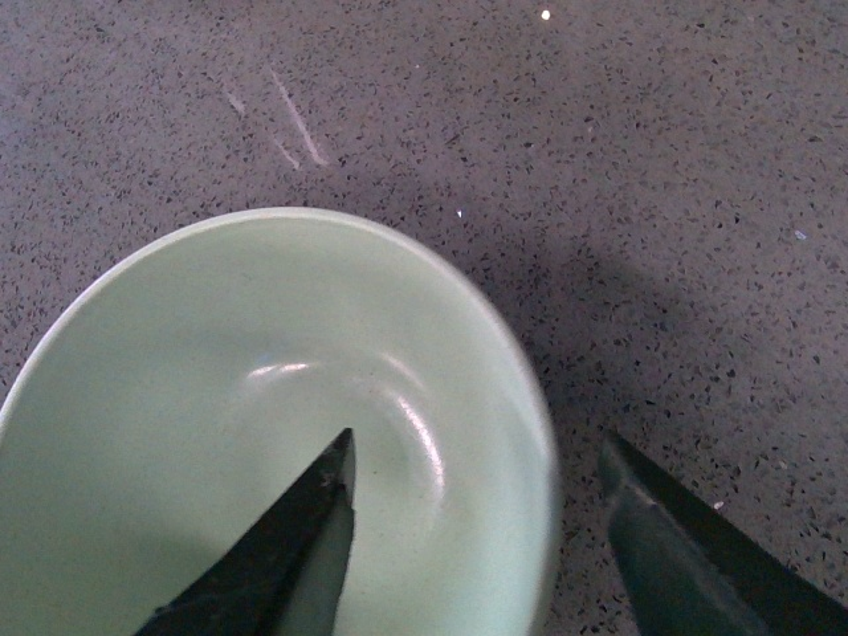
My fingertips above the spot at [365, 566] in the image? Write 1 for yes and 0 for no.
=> 1
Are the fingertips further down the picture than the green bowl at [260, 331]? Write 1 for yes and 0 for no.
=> 1
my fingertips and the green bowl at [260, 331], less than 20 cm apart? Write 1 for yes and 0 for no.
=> 1
